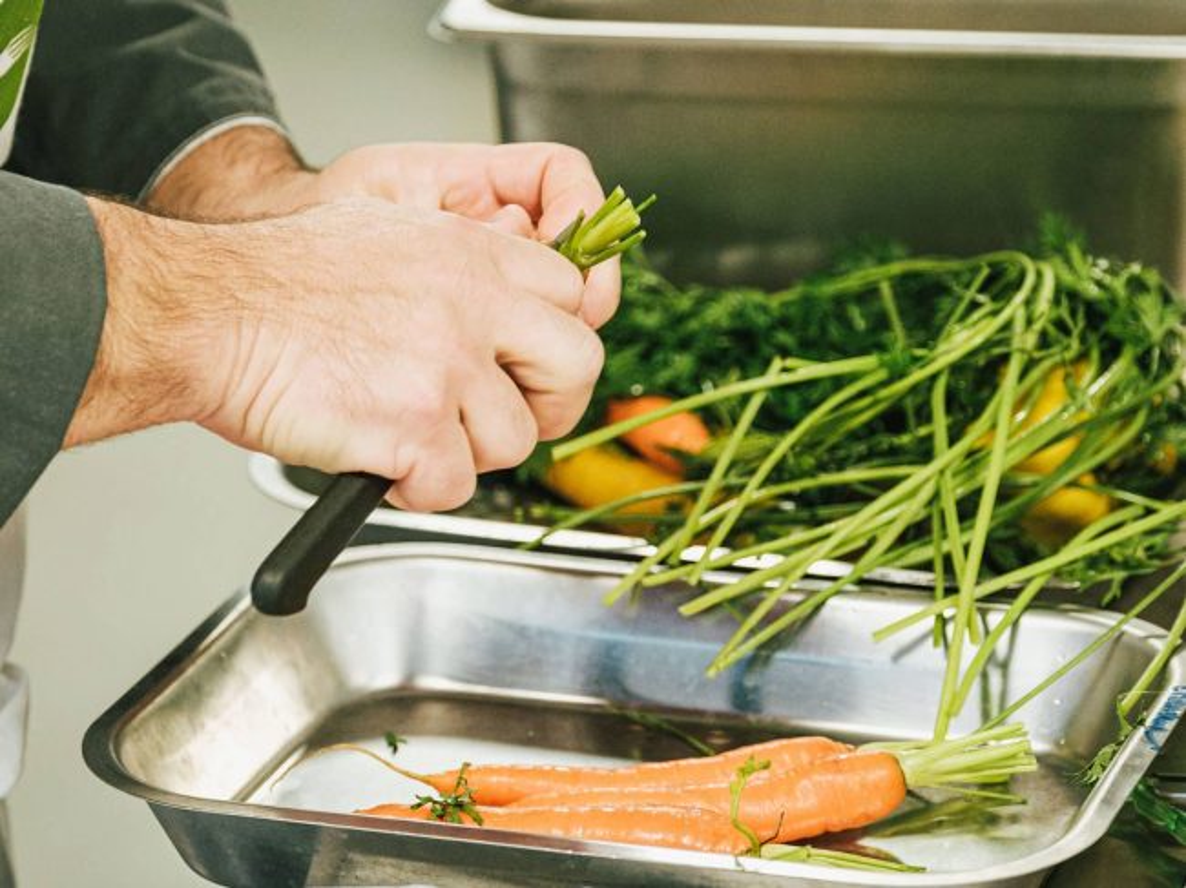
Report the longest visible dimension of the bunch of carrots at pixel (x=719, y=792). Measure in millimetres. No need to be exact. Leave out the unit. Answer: 205
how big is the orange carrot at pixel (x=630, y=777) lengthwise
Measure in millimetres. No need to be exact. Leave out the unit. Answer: 145
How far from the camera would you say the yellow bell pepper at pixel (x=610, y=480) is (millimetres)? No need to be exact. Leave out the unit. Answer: 995
